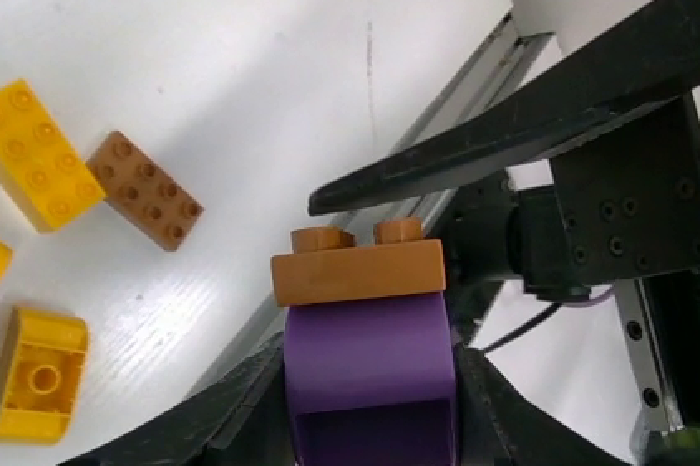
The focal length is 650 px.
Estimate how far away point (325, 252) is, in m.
0.120
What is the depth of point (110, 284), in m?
0.340
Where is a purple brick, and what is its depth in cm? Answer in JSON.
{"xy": [367, 364], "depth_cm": 12.1}
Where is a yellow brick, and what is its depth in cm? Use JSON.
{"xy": [7, 126], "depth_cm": 28.7}
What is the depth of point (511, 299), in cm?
64.3
